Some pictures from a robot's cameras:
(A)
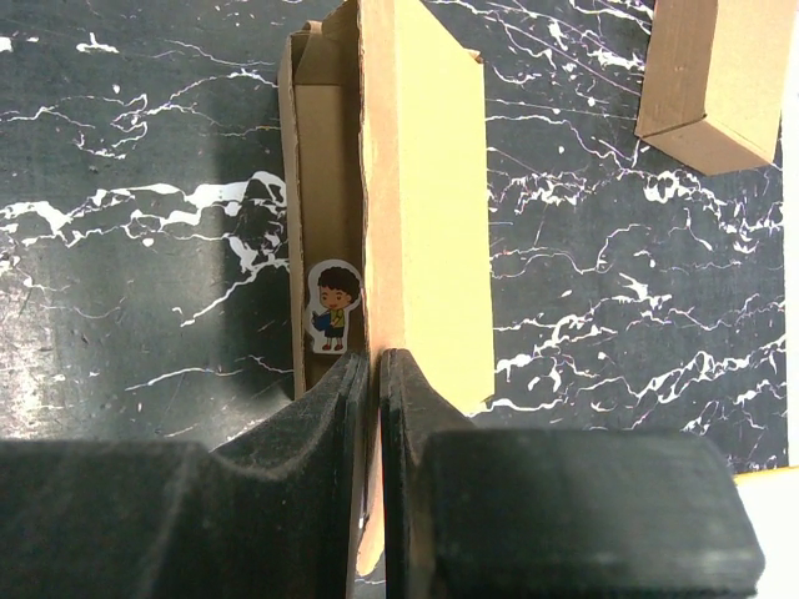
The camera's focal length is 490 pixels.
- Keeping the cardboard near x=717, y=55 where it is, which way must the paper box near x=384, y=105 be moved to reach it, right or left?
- right
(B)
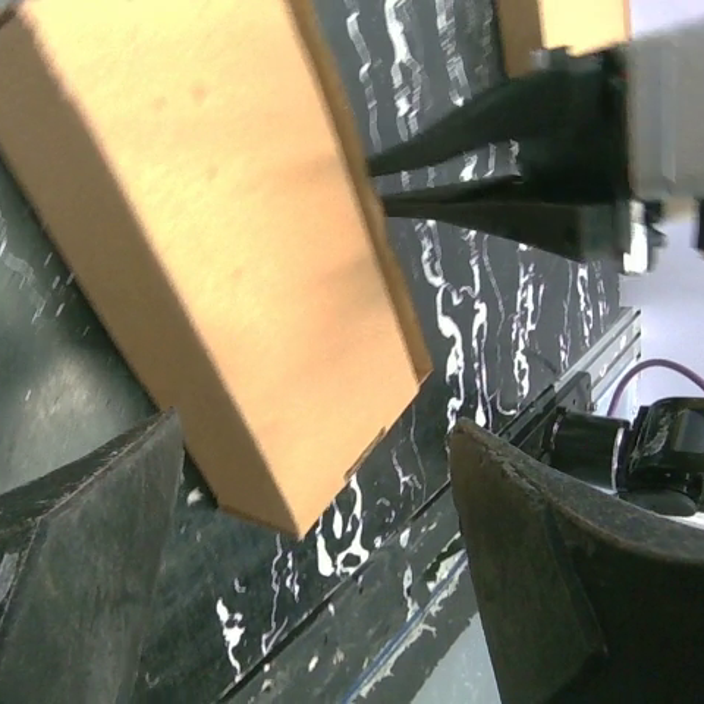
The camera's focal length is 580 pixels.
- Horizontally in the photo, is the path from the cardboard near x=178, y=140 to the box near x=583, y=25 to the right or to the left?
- right
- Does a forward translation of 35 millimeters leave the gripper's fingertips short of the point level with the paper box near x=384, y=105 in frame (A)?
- yes
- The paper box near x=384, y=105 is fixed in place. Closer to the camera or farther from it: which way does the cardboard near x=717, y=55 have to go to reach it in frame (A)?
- closer
